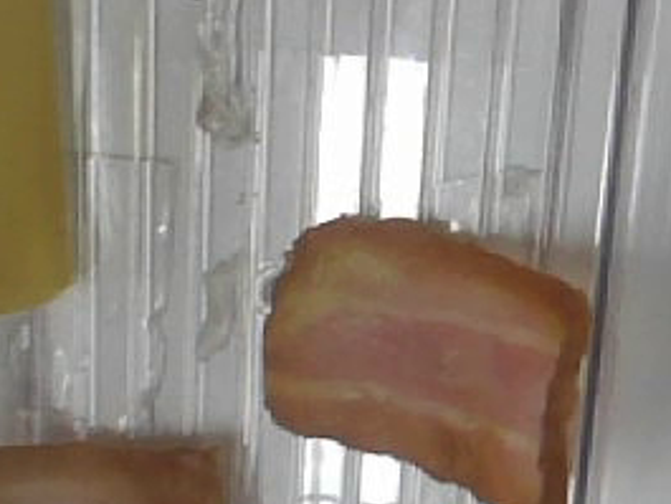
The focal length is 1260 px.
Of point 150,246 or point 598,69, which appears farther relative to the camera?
point 150,246

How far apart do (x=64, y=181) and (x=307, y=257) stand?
0.153 ft

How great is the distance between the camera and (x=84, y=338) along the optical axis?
25.5 cm

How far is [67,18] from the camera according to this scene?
24.1 cm

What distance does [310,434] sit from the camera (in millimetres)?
231

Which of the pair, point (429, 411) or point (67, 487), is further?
point (67, 487)

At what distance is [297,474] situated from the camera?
0.805 feet

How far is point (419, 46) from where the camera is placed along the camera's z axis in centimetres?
22.4

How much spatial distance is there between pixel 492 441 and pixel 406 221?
43mm

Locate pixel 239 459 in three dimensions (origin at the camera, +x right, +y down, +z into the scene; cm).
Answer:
(-1.9, 4.0, 24.8)

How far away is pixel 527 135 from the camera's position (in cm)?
22.0

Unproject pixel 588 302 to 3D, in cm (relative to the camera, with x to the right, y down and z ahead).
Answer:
(4.4, 0.9, 22.0)

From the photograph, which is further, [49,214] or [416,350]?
[49,214]

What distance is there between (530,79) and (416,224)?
0.107 feet

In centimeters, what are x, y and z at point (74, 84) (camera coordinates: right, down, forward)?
(-4.7, -3.0, 24.4)

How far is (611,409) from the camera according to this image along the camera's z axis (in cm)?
22.2

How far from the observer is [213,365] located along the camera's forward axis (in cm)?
24.7

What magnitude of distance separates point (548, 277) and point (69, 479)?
0.10m

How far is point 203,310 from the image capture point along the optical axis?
0.25 metres

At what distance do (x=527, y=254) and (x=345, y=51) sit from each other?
0.05m

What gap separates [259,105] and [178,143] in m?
0.02
